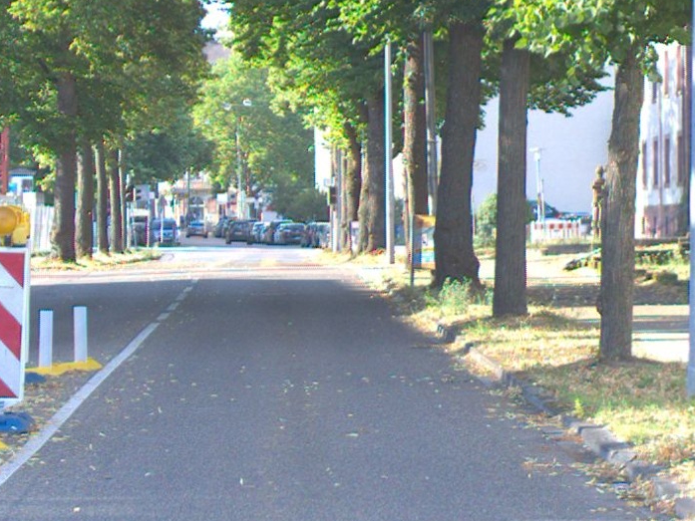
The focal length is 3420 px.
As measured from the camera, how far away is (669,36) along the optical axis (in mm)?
29285

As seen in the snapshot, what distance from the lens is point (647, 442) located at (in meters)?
21.5

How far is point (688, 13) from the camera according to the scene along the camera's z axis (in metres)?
29.2

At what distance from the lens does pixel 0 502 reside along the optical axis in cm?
1801

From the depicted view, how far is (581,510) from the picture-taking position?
58.5 feet

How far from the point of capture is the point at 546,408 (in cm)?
2617

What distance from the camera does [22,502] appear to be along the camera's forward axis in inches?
707

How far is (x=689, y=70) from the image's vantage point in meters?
29.0

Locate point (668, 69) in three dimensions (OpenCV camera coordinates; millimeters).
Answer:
(2800, -1656, 29865)

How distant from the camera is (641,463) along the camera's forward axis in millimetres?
20537
